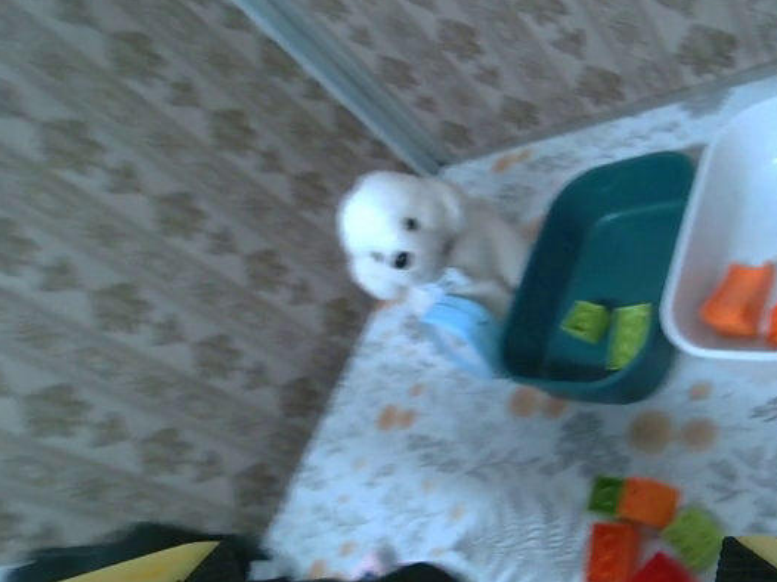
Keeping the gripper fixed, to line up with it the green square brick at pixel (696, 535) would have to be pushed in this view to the left.
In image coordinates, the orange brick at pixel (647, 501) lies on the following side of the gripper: right.
